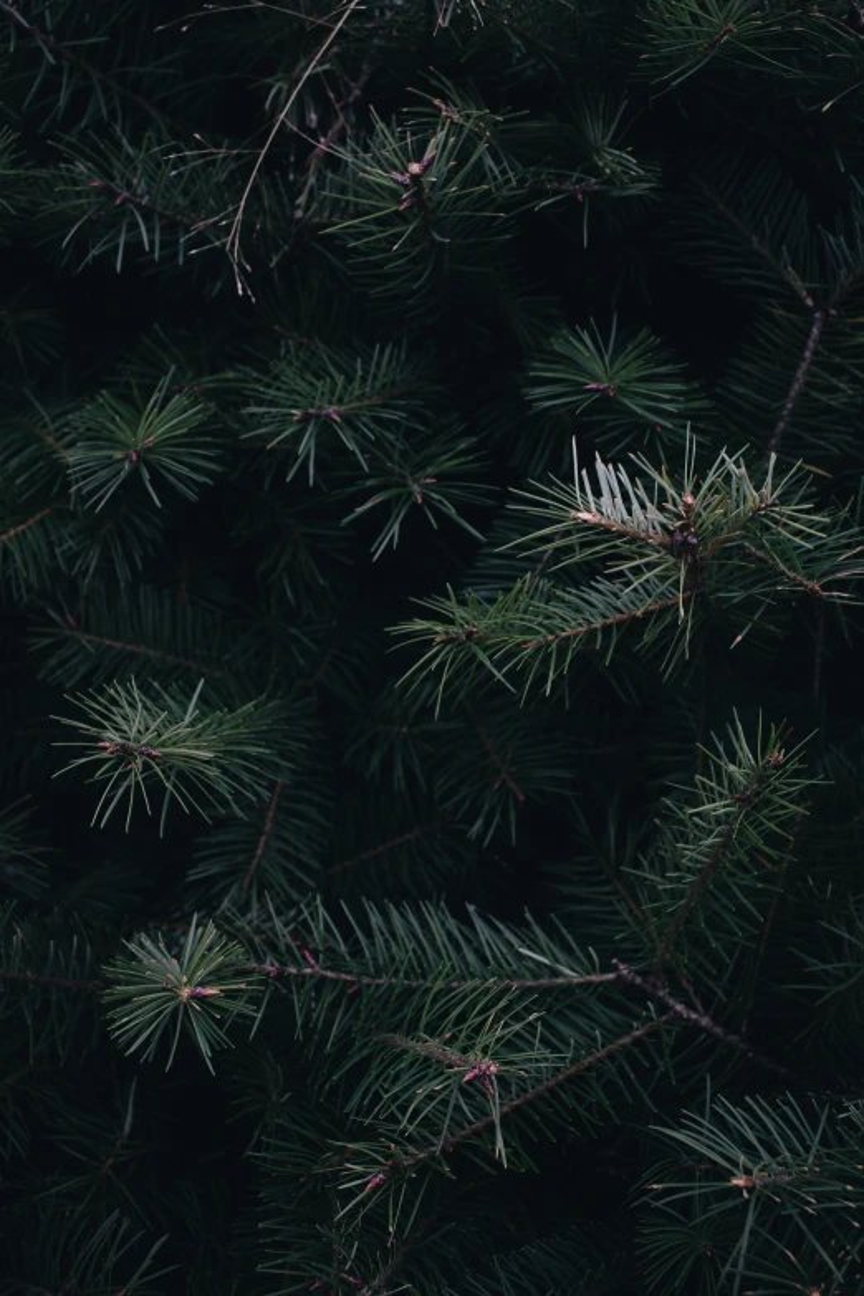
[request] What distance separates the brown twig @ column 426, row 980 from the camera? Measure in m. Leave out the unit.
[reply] 0.548
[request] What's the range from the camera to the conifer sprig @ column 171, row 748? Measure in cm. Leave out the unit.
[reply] 51.9
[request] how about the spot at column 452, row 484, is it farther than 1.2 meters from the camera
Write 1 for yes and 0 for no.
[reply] 0
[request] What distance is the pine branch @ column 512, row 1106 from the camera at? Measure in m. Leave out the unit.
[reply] 0.515
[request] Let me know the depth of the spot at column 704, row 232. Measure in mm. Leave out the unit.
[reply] 588
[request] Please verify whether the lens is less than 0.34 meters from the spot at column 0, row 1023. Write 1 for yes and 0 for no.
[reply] 0
